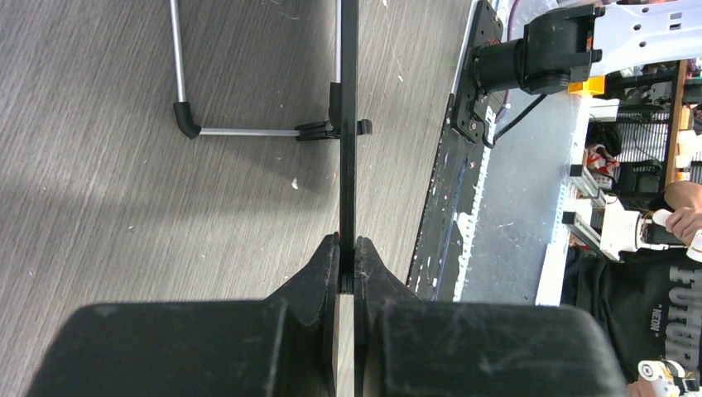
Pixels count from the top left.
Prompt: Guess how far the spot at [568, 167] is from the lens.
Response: ~32.3 in.

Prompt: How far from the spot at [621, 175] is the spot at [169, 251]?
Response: ~151.7 in.

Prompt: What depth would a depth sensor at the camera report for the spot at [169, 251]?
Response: ~9.8 in.

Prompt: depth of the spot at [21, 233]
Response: ~7.7 in.

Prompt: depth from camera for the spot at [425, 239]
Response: ~18.0 in.

